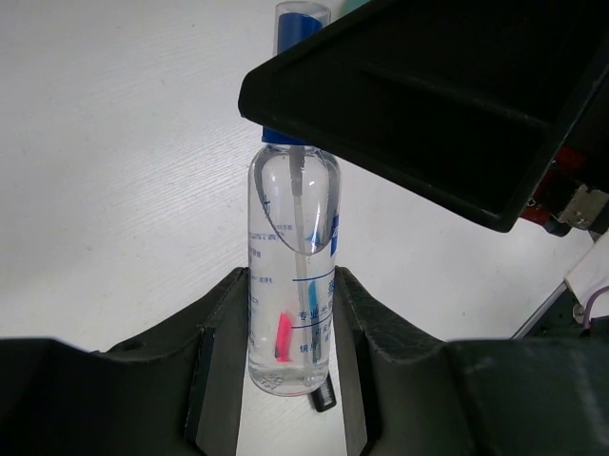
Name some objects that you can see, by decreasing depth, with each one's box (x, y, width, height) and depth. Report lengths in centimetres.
- black marker: [310, 372, 27, 40]; 38.3 cm
- pink marker: [275, 313, 17, 49]; 12.9 cm

